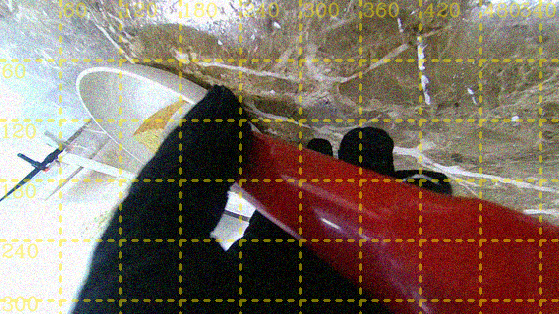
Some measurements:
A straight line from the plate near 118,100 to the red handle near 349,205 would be 0.274 metres long.
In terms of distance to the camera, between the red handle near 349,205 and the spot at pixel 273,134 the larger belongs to the spot at pixel 273,134.
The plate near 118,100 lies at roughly 0.251 metres from the camera.
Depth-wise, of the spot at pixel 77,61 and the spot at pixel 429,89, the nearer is the spot at pixel 429,89.
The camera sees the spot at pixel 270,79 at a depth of 0.175 metres.
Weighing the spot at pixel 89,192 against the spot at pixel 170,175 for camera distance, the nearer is the spot at pixel 170,175.
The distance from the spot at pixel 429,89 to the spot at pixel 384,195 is 0.095 metres.
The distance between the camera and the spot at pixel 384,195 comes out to 0.074 metres.
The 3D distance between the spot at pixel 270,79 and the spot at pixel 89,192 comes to 0.823 metres.
